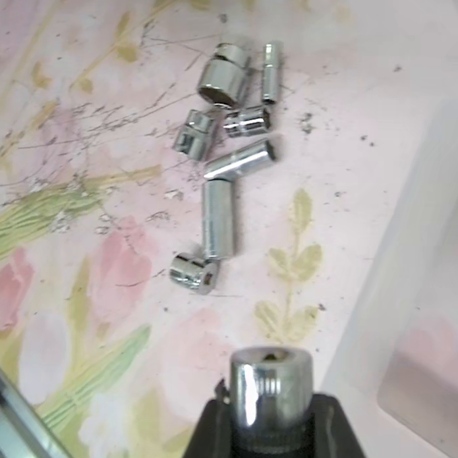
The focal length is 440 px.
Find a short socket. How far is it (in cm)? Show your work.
Location: (257, 156)
Edges: (204, 178), (273, 149)
Size in pixels = √((273 - 204)² + (178 - 149)²) = 75 px
Actual size ≈ 5.1 cm
Distance from the camera = focal length · actual size / size in pixels = 440 · 5.1 / 75 = 29.9 cm
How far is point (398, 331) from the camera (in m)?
0.233
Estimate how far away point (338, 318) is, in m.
0.250
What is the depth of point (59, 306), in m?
0.355
